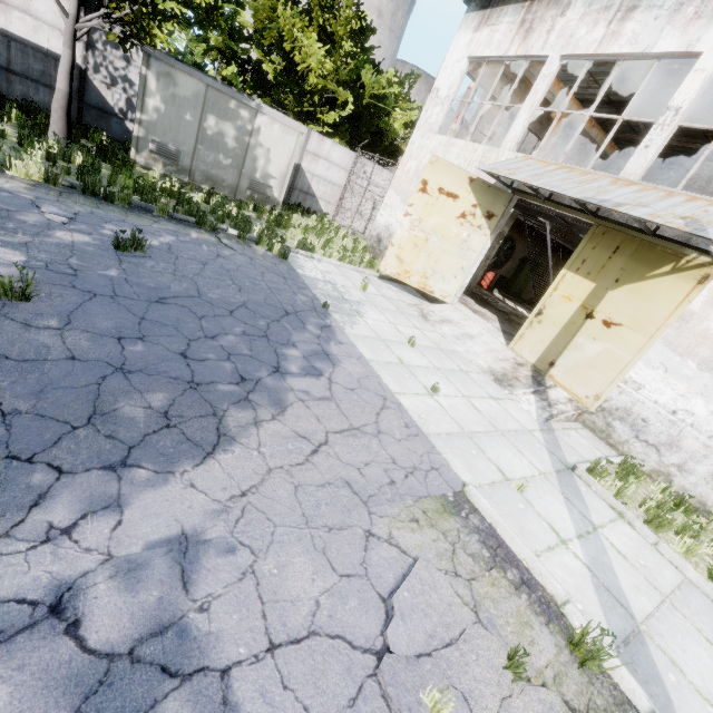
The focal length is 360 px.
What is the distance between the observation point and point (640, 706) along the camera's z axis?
3.11m

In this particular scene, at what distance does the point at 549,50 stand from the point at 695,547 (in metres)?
13.0

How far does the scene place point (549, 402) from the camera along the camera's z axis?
8.66 meters

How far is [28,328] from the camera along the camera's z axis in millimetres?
3955

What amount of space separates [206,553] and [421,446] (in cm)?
323

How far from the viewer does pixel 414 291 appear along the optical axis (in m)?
14.1

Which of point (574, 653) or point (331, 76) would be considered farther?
point (331, 76)

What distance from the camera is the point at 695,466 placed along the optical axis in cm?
717

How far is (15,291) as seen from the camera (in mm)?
4180

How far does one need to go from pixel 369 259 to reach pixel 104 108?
11.8m

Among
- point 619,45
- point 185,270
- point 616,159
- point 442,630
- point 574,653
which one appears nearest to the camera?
point 442,630

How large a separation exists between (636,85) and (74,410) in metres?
20.3

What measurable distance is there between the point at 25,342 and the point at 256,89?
19.3 m

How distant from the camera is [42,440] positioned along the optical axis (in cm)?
296

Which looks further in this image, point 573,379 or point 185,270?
point 573,379

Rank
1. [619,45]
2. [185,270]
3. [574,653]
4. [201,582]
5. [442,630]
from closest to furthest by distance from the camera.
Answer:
[201,582] < [442,630] < [574,653] < [185,270] < [619,45]

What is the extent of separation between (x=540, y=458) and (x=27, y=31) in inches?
790

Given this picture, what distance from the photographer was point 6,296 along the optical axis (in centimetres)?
416

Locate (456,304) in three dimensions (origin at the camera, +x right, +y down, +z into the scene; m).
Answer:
(3.66, -1.90, 13.09)

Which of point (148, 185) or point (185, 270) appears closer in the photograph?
point (185, 270)

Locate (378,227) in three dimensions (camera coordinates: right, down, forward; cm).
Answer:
(101, -597, 1653)

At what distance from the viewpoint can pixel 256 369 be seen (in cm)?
511

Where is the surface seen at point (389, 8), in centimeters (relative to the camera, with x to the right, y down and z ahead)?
(623, -6604, 6762)
